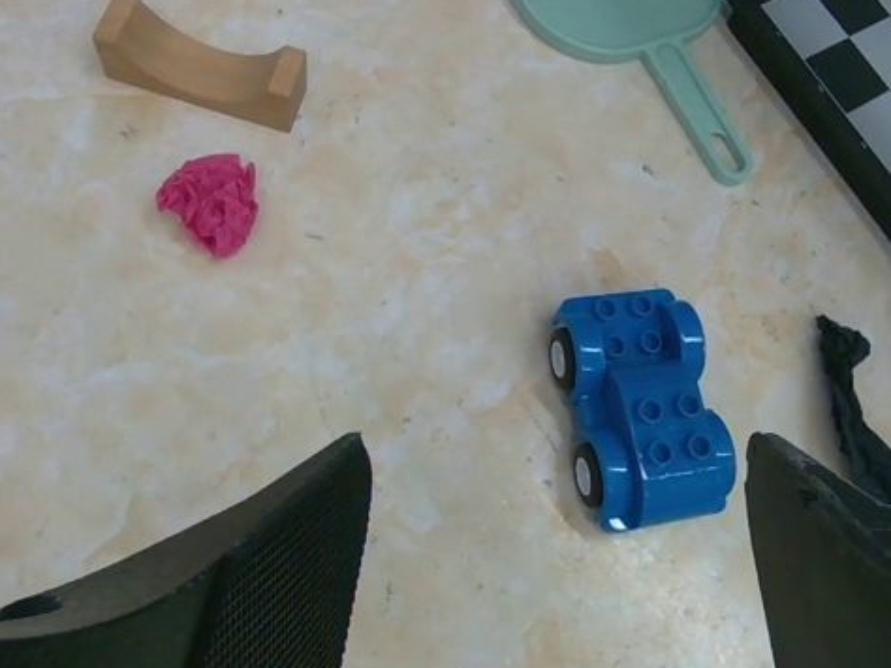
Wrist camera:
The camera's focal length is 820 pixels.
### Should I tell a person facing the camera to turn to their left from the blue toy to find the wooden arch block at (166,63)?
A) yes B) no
B) no

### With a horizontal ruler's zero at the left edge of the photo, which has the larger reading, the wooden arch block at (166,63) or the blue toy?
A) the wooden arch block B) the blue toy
B) the blue toy

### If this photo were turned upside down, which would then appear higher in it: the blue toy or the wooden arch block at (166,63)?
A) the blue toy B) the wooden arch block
A) the blue toy

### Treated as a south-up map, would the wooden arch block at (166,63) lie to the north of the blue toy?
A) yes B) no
B) no

